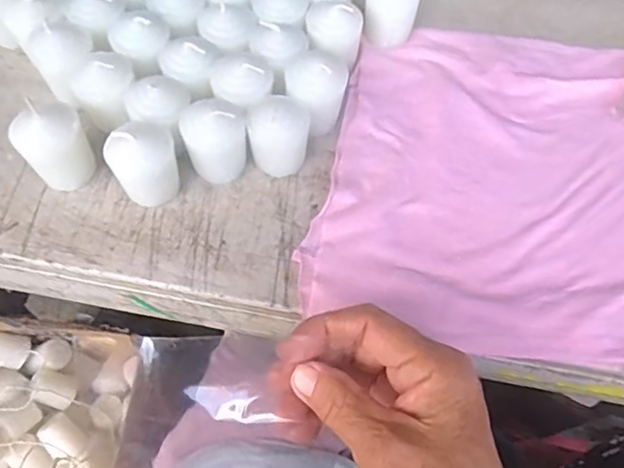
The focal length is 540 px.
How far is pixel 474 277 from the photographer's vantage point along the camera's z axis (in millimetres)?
311

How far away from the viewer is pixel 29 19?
335mm

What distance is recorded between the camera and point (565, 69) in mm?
389

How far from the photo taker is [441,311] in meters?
0.298

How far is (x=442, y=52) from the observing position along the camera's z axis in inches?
15.42

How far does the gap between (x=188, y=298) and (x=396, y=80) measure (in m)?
0.205

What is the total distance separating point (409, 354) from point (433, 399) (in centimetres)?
2.0

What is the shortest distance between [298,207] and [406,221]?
66 millimetres

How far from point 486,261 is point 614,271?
74 millimetres

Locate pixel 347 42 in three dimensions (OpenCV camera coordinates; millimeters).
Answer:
(24, -129, 362)

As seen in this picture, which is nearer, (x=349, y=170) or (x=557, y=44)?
(x=349, y=170)

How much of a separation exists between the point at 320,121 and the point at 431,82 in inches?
3.64

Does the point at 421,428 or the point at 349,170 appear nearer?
the point at 421,428

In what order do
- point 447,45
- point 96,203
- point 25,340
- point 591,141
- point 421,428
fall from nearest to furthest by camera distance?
point 421,428, point 96,203, point 591,141, point 447,45, point 25,340

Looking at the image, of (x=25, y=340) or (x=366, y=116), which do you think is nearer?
(x=366, y=116)

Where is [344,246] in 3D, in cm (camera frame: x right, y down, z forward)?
(1.9, 0.7, 31.6)

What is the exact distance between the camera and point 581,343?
11.59 inches

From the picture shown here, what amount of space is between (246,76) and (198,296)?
13.4 cm

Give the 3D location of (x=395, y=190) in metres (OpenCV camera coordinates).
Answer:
(0.052, -0.027, 0.335)

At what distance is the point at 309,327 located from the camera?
238 mm

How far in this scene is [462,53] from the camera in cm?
39.2

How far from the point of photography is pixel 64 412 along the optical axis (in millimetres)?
600

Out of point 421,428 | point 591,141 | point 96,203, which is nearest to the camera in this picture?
point 421,428
